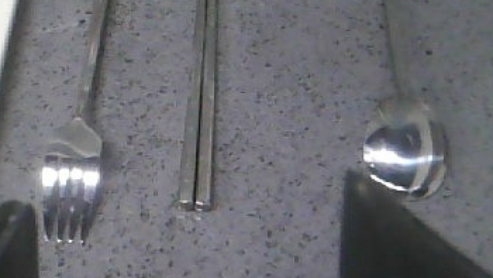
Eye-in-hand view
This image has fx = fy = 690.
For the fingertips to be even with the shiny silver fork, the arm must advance 16.9 cm.
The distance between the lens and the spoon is 31.6 cm.
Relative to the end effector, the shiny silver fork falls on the left.
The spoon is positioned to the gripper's right.
